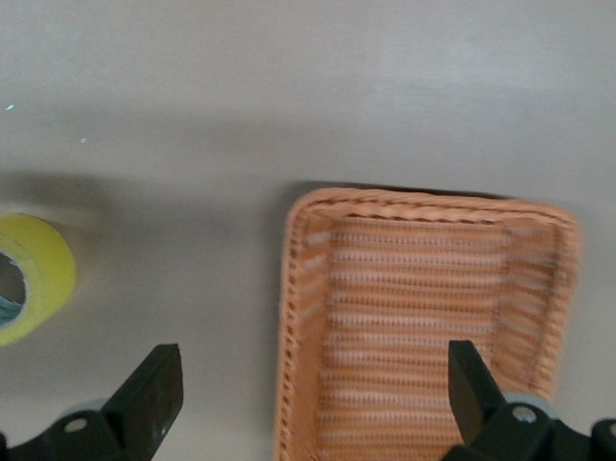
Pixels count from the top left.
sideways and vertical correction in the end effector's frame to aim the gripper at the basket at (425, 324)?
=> right by 9.2 cm, down by 11.0 cm
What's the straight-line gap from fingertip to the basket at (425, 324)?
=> about 30.6 cm
